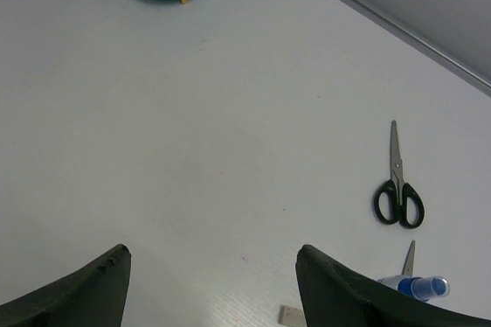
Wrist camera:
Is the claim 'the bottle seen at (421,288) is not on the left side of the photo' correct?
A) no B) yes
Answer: B) yes
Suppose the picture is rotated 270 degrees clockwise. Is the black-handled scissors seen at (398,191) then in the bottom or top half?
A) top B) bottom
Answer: A) top
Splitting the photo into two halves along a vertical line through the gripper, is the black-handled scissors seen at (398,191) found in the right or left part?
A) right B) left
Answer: A) right
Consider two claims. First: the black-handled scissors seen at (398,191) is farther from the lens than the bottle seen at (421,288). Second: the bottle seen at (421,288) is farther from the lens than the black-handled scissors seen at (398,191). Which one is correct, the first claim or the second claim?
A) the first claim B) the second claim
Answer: A) the first claim
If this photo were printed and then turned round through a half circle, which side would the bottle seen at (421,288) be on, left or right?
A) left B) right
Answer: A) left
